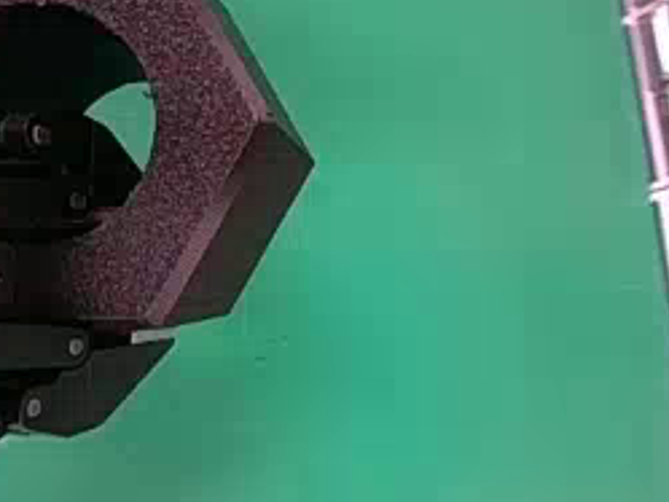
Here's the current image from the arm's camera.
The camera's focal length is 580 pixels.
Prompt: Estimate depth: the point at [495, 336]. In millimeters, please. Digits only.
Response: 346

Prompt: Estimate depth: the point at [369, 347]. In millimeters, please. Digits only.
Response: 299

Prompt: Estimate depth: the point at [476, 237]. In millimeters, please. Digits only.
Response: 358

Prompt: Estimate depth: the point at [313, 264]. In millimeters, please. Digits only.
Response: 295

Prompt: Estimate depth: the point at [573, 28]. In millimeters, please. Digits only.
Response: 467

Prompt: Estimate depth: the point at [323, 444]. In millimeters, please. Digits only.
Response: 273

